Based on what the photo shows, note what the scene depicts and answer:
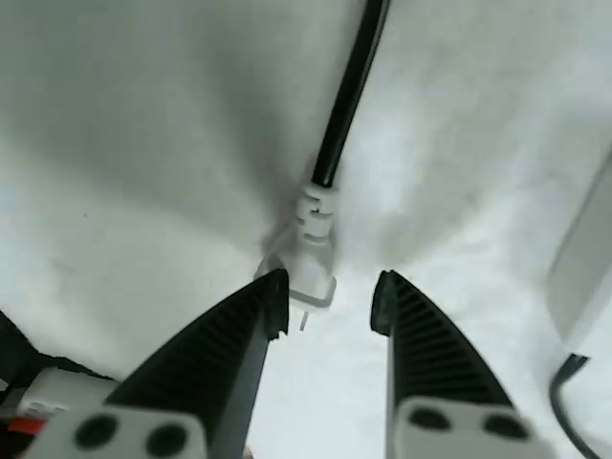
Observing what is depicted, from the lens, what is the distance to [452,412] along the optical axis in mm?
75

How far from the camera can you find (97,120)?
107 mm

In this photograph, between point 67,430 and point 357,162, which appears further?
point 357,162

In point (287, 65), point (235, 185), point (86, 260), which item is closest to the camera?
point (287, 65)

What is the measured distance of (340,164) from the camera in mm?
103

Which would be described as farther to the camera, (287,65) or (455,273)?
(455,273)

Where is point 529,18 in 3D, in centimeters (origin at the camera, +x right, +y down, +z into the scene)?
(3.9, -3.8, 7.8)

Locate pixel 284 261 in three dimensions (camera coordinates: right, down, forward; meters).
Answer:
(-0.009, 0.009, 0.119)

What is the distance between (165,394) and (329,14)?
0.080 m

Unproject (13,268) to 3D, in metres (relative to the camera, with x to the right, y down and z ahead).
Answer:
(-0.104, 0.013, 0.149)

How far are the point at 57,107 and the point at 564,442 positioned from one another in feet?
0.640

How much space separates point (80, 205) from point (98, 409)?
70 mm

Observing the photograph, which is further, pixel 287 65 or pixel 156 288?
pixel 156 288

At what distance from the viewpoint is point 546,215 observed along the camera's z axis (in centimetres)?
10.2

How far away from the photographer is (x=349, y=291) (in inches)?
5.05

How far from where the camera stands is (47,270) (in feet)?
0.480

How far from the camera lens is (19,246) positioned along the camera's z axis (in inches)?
5.56

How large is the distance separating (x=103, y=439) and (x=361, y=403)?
0.369 ft

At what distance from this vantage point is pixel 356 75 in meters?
0.089

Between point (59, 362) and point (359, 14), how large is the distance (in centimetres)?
18.2

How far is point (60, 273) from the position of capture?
146 mm

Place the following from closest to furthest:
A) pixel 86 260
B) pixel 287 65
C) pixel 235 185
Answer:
pixel 287 65 → pixel 235 185 → pixel 86 260

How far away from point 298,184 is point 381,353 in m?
0.068
